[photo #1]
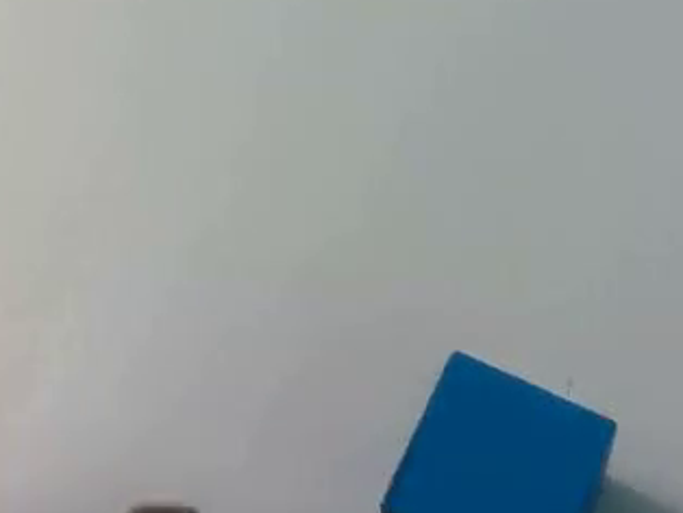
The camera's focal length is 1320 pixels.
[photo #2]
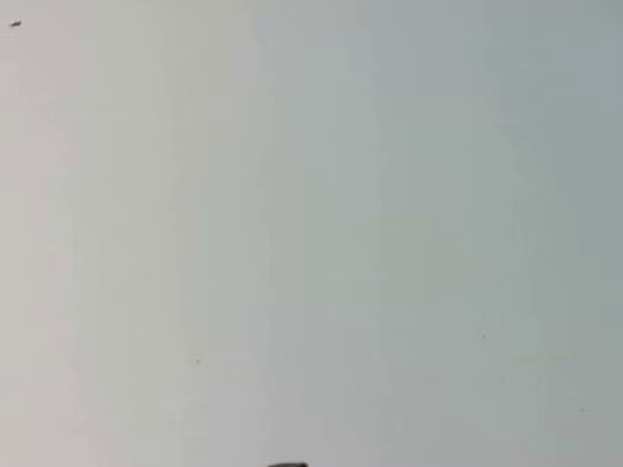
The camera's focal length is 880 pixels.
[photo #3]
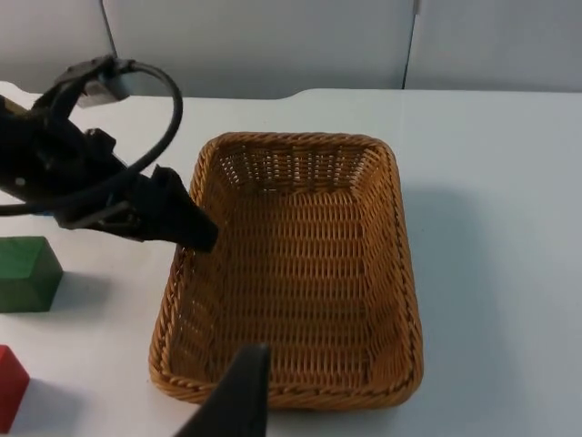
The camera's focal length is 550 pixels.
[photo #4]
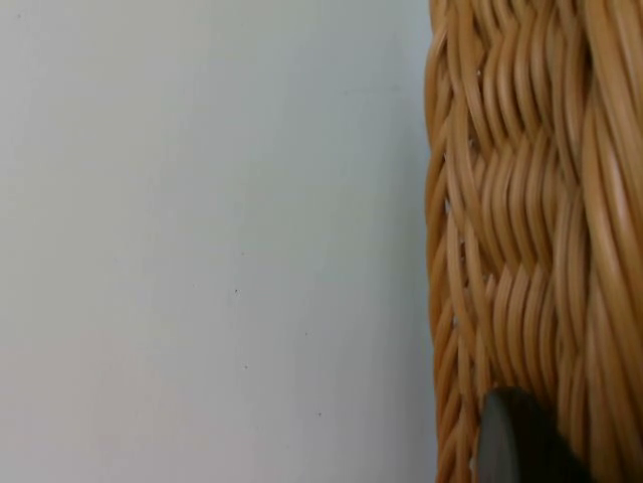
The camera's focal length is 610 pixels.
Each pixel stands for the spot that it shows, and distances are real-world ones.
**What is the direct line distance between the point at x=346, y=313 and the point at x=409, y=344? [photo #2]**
44 mm.

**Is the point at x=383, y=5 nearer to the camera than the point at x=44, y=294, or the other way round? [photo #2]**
The point at x=44, y=294.

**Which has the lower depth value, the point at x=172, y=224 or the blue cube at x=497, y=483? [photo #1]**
The blue cube at x=497, y=483.

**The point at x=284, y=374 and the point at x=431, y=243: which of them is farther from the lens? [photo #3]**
The point at x=431, y=243.

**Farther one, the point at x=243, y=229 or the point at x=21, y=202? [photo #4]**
The point at x=243, y=229.

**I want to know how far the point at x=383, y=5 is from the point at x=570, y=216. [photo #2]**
271 mm.

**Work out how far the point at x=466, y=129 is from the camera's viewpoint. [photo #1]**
470 mm.

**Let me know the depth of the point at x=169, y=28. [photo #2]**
730 mm.

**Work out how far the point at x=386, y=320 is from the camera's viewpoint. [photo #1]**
441 mm.

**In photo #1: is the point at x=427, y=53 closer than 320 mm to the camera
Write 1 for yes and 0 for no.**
0

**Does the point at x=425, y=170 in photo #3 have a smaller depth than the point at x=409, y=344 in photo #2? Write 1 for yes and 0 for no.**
0

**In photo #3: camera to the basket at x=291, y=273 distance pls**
536 mm.

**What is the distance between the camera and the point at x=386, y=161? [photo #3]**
561 mm.

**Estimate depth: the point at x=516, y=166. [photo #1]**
462 mm.

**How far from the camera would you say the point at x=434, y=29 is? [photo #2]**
698 mm.

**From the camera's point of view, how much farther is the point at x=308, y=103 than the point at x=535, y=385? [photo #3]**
295 mm.

